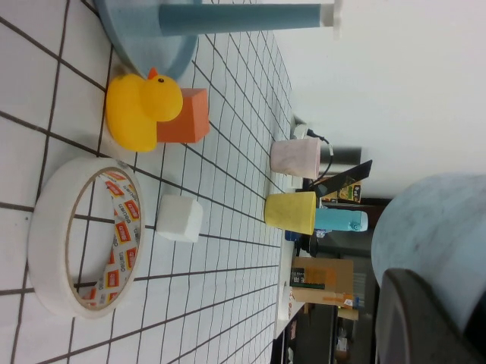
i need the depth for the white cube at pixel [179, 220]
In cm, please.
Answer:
I'd estimate 37.6 centimeters.
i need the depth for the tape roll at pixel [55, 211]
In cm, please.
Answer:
I'd estimate 23.5 centimeters.
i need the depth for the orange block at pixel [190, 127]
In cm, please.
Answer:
I'd estimate 35.4 centimeters.
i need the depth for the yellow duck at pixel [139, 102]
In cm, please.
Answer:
I'd estimate 29.4 centimeters.
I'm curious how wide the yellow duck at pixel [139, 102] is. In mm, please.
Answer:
Somewhere near 38 millimeters.
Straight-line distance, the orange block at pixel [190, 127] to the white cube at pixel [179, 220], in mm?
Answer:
Looks like 77 millimeters.
